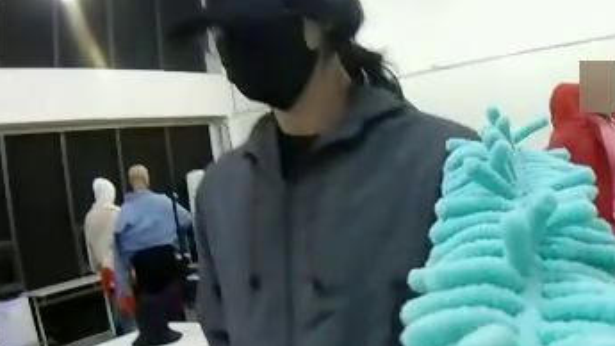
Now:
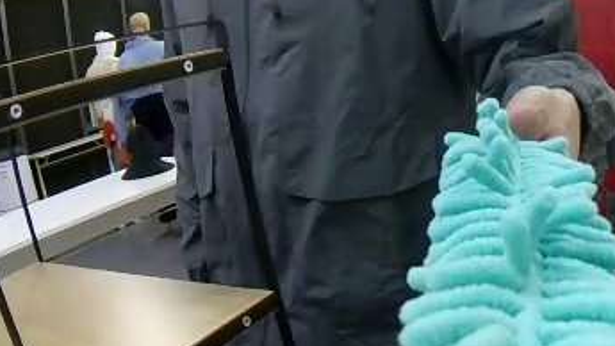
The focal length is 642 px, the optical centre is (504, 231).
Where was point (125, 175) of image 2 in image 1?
[135, 342]
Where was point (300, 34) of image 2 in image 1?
[335, 306]
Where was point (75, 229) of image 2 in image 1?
out of view
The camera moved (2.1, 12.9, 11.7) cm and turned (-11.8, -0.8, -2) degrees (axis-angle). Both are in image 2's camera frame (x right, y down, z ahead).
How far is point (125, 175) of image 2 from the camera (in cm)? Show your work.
In image 1: (135, 342)
Lens distortion: too large to triangulate
Depth ≈ 202.5 cm
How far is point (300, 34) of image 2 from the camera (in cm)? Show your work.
In image 1: (335, 306)
Lens distortion: too large to triangulate
Depth ≈ 60.4 cm
